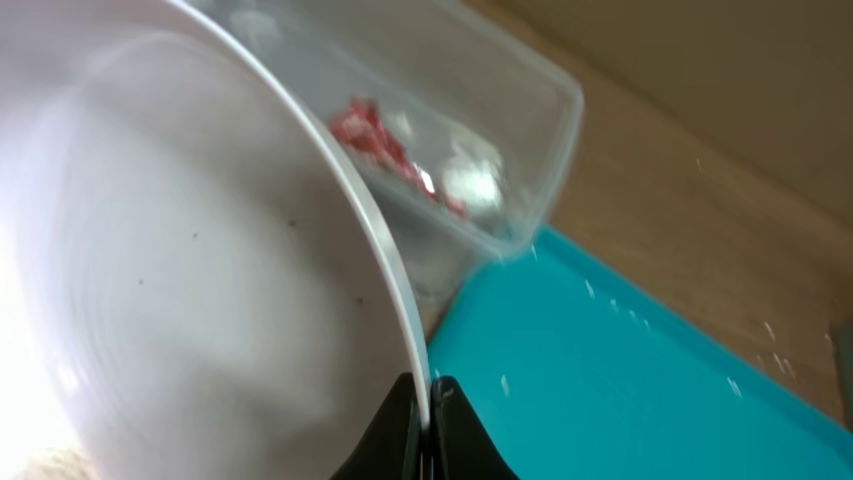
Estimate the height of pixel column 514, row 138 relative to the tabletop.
~30 mm

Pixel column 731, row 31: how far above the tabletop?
~111 mm

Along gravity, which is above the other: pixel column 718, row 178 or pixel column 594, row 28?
Pixel column 594, row 28

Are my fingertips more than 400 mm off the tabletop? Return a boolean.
False

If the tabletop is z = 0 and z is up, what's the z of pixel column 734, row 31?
~113 mm

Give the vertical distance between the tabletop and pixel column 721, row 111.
~36 mm

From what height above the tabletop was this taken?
~294 mm

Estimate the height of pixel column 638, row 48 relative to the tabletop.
~44 mm

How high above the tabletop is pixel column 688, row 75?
~50 mm

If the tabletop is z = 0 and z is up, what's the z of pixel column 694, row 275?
~0 mm

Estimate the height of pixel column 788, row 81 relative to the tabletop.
~101 mm

